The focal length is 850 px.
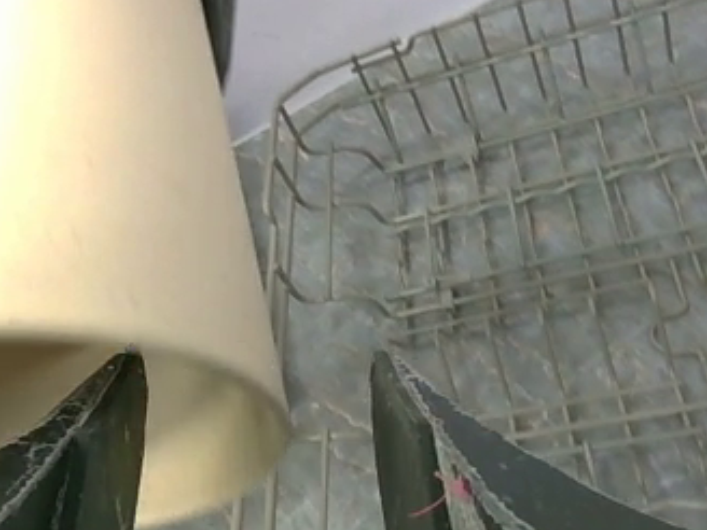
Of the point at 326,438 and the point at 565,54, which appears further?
the point at 565,54

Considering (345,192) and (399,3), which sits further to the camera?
(399,3)

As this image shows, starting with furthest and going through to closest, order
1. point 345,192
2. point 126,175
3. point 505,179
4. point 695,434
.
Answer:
point 345,192, point 505,179, point 695,434, point 126,175

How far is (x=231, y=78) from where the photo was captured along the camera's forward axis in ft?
2.593

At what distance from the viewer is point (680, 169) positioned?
55.5cm

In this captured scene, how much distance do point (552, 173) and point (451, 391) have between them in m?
0.177

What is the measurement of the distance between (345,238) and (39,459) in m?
0.536

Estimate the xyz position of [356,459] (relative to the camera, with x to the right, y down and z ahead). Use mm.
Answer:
(1, 116, 507)

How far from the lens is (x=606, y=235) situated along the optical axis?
0.543 meters

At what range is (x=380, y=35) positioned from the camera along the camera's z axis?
0.815 metres

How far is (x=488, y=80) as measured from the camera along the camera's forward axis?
67.7 cm

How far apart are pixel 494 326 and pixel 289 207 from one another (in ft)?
0.551

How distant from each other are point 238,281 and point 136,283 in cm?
2.2

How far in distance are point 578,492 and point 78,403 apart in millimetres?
65

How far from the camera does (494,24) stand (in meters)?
0.723

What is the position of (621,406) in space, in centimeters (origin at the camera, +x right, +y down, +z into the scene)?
(14.2, 7.5, 46.6)

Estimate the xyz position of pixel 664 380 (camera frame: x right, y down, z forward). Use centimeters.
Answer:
(16.6, 6.2, 46.9)

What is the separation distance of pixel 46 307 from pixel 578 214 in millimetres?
492

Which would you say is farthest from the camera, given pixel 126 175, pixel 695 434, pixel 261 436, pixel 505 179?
pixel 505 179

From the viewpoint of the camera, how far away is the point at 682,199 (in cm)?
54.0

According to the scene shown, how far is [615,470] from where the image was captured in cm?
44.8

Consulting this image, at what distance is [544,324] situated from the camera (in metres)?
0.518

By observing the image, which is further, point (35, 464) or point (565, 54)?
point (565, 54)
